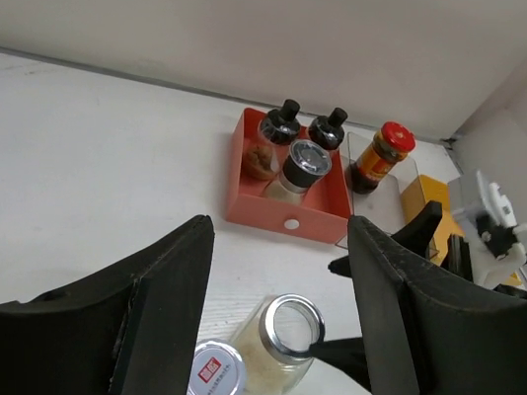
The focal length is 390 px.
the white cap at (215,377) offset from gripper (L/R): Left 0.06 m
tool tip to the silver-rimmed jar at (284,338) along axis: 0.04 m
range to the white cap at (215,377): 0.33 m
